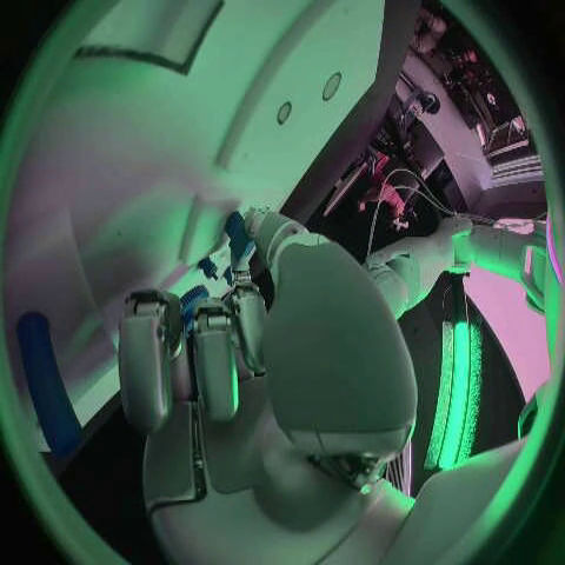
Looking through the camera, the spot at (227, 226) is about 12 cm away.
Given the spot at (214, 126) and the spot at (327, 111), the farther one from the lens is the spot at (327, 111).
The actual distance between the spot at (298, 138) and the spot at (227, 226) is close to 8 cm.
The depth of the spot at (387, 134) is 37 cm.
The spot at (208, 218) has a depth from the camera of 10 cm.
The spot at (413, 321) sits 172 cm from the camera.
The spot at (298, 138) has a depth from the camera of 11 cm.
